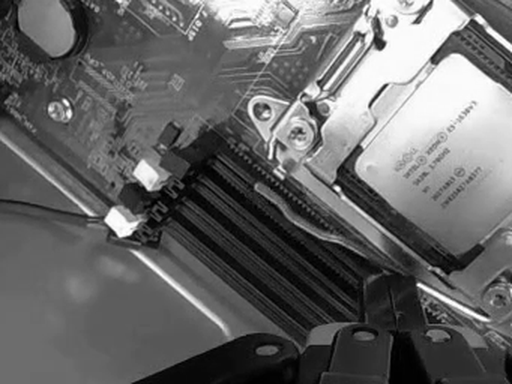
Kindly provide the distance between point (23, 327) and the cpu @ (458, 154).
11.9 cm
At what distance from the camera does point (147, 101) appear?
18.1 cm
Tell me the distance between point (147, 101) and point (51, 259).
5.3 cm
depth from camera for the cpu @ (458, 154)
14.0 cm
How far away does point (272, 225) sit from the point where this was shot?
17.9 cm
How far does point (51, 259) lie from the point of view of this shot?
18.0 cm
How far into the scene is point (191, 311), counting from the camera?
19.3 cm
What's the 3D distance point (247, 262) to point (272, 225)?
1.6 cm
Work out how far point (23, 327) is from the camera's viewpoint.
16.3 cm
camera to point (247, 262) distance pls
18.8 cm
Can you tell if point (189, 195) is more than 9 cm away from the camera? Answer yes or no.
Yes
